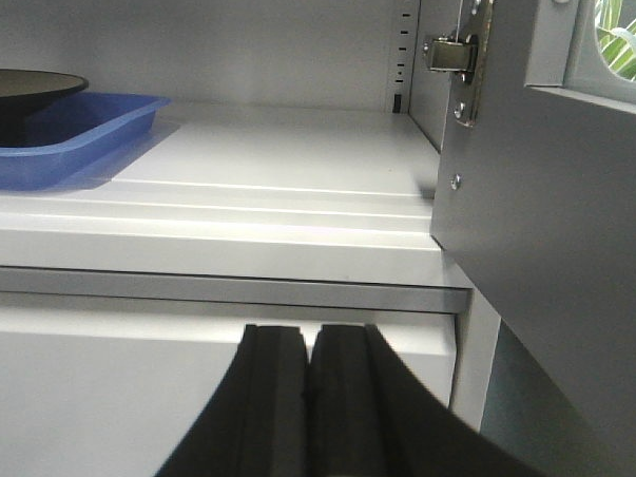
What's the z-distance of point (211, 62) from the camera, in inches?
About 26.4 inches from the camera.

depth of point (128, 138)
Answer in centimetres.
Around 44.6 centimetres.

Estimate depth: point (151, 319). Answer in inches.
Looks like 12.1 inches.

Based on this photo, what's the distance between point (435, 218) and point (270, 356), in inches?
Best guess: 8.5 inches.

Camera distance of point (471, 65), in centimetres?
The depth is 24.7 centimetres.

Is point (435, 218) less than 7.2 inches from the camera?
No.

